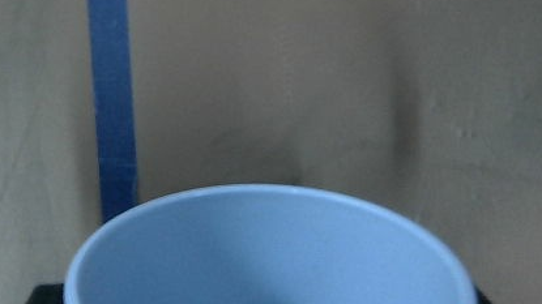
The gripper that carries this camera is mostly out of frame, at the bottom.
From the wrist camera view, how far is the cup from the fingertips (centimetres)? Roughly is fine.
2 cm
